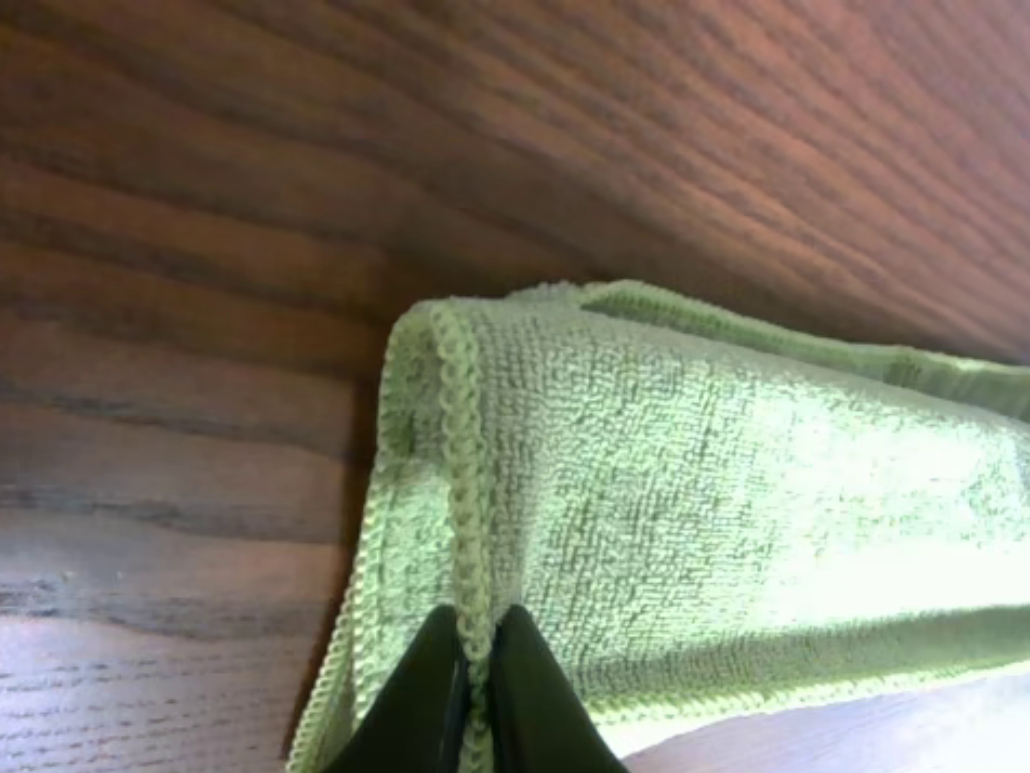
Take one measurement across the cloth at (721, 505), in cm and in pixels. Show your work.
True size ≈ 8.3 cm
Opposite edges: (720, 311), (724, 716)
Size in pixels = sqrt((724 - 720)^2 + (716 - 311)^2) = 405 px
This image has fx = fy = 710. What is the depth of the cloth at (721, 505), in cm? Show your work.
Depth = focal length * true size / size in pixels = 710 * 8.3 / 405 = 14.6 cm
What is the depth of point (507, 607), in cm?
9.7
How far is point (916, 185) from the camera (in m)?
0.169
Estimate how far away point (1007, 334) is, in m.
0.229
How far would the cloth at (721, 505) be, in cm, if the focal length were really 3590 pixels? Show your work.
Depth = focal length * true size / size in pixels = 3590 * 8.3 / 405 = 73.6 cm
